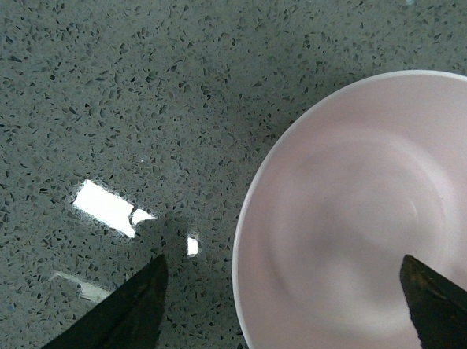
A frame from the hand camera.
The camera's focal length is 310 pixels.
If you want to line up with the bowl seen at <370, 220>, is it a left or a right move?
1: left
2: right
Answer: 2
Estimate how much forward motion is left before the fingertips draw level with the bowl seen at <370, 220>.
1: 5.3 centimetres
2: 3.6 centimetres
3: 2.5 centimetres
Answer: 2
